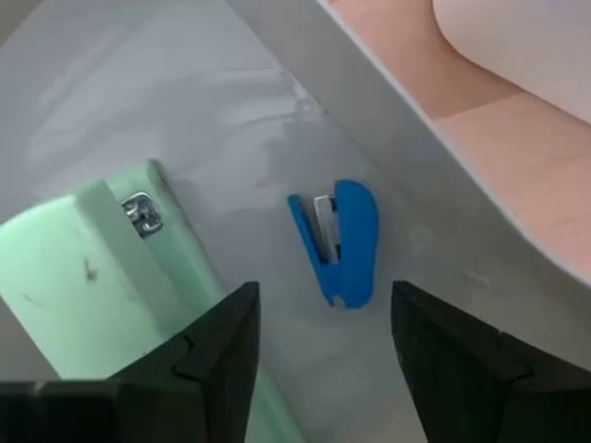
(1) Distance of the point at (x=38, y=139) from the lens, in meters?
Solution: around 0.140 meters
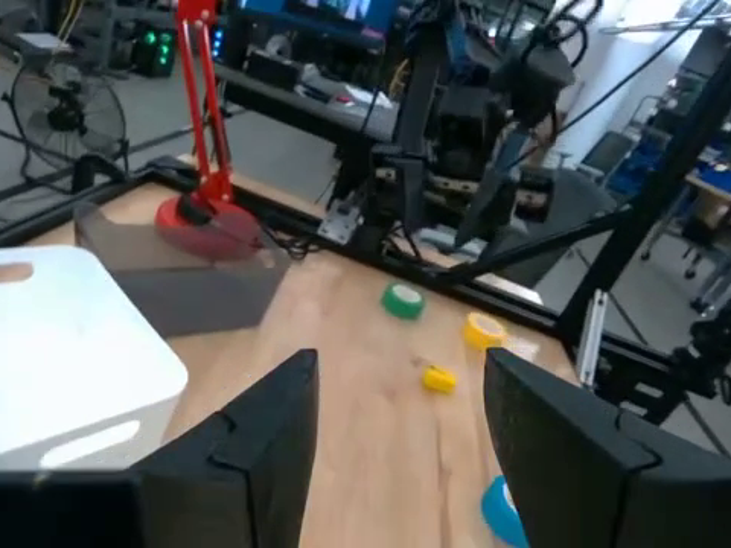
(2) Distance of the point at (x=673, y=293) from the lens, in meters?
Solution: around 4.394 meters
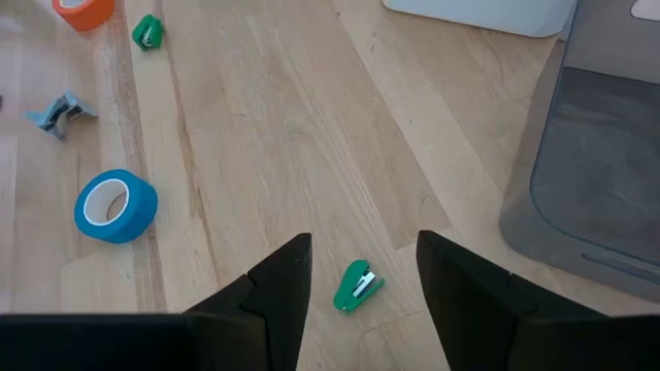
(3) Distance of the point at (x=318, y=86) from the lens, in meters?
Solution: around 0.329 meters
